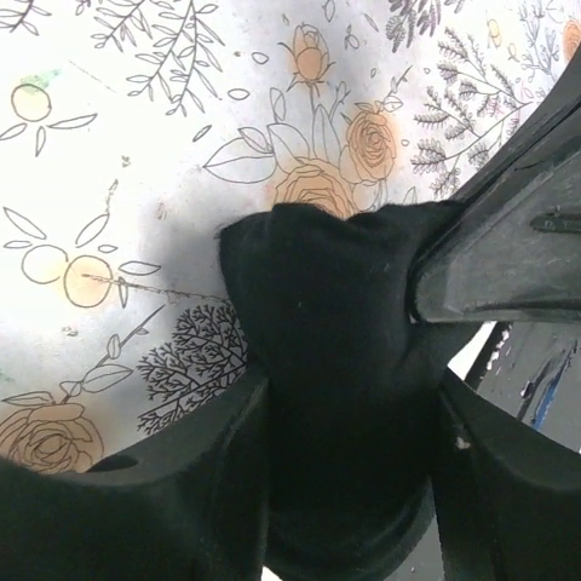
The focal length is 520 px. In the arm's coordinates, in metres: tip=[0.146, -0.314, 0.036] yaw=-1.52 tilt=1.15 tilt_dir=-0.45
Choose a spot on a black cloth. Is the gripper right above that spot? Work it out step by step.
Black cloth: pixel (315, 266)
Spot straight below the gripper: (291, 356)
Offset right in the picture ≈ -0.034 m, ignoring height (the point only appears right of the landing spot because of the viewpoint)
Offset up in the picture ≈ 0.023 m
Picture right, in the arm's axes = (cos(yaw), sin(yaw)) = (cos(-1.52), sin(-1.52)) = (0.051, -0.999)
Picture up, in the arm's axes = (-sin(yaw), cos(yaw)) = (0.999, 0.051)
Move = offset right · picture right + offset up · picture up = -0.034 · (0.051, -0.999) + 0.023 · (0.999, 0.051) = (0.021, 0.035) m
Target = tip + move = (0.146, -0.314) + (0.021, 0.035) = (0.167, -0.279) m
Distance to move = √(0.021² + 0.035²) = 0.041 m
Lined up (within 0.02 m)? 0.041 ≥ 0.02, so no
